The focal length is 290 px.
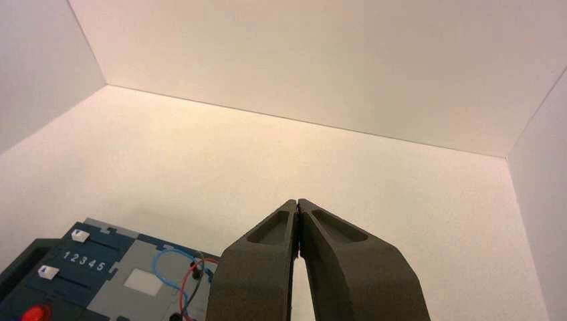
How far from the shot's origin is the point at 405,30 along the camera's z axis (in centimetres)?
51.6

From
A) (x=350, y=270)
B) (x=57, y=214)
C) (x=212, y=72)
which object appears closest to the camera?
(x=350, y=270)

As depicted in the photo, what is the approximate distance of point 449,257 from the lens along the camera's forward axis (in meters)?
0.463

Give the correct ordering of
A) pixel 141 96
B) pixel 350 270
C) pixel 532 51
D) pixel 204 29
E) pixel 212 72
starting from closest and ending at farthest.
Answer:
pixel 350 270 < pixel 532 51 < pixel 204 29 < pixel 212 72 < pixel 141 96

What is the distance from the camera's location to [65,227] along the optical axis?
1.743 ft

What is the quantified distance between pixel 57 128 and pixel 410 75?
34.49 inches

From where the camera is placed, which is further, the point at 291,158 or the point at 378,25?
the point at 291,158

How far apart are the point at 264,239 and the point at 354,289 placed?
0.033 metres

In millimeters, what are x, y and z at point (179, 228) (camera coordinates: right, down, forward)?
(-183, 122, 521)

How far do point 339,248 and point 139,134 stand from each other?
74.5 cm

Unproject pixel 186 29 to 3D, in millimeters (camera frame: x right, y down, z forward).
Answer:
(-221, -316, 671)

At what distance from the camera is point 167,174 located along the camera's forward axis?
0.617 meters

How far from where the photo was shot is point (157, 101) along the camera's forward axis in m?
0.826

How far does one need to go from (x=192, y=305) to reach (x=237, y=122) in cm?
48.2

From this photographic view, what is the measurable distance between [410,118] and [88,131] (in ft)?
2.608

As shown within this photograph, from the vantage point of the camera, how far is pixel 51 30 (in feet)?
2.350

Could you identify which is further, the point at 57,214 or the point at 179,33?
the point at 179,33

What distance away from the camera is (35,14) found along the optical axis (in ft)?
2.223

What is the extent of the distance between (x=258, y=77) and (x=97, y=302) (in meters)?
0.540

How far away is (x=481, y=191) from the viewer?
0.554 m

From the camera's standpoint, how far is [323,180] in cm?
58.8

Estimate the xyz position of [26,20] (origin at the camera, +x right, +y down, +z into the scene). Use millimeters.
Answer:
(-593, -333, 664)

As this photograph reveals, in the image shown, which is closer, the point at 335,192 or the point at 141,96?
the point at 335,192
